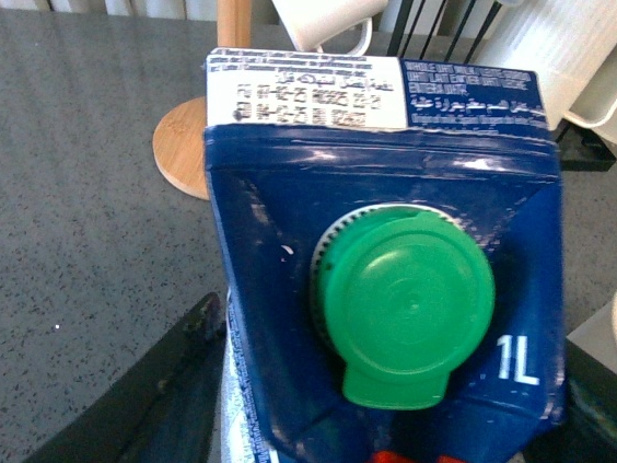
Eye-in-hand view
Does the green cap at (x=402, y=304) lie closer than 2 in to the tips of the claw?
yes
